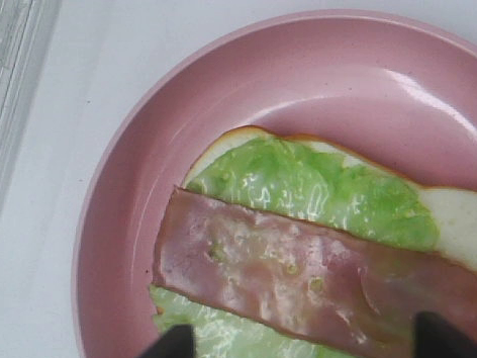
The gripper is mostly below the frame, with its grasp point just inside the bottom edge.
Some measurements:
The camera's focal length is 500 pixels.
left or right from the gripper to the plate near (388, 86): Right
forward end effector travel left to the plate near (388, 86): 0.11 m
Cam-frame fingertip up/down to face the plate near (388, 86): Up
